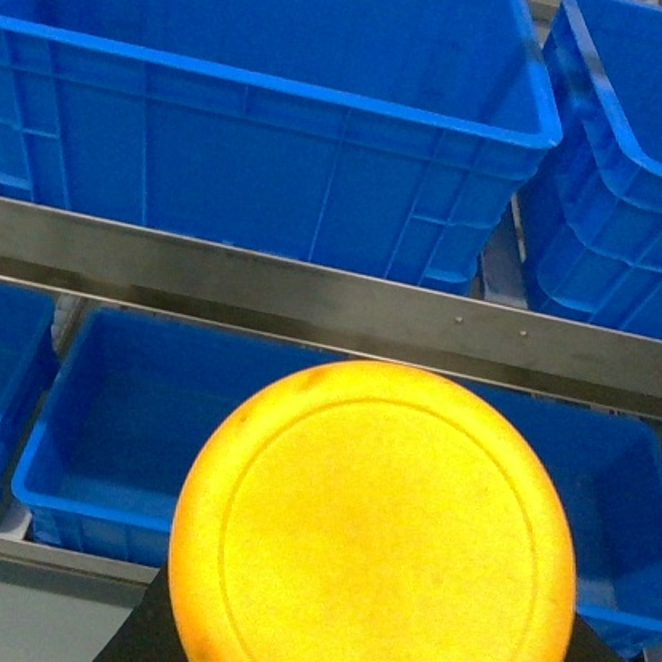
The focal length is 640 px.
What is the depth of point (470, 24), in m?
0.639
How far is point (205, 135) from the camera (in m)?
0.432
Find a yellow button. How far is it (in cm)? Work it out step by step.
Position in the image: (371, 531)
Edge pixels: (170, 538), (571, 538)
Apparent span = 571 - 170 = 401 px
True span ≈ 4.2 cm
Depth = focal length × true span / apparent span = 640 × 4.2 / 401 = 6.7 cm
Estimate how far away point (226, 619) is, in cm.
6.3
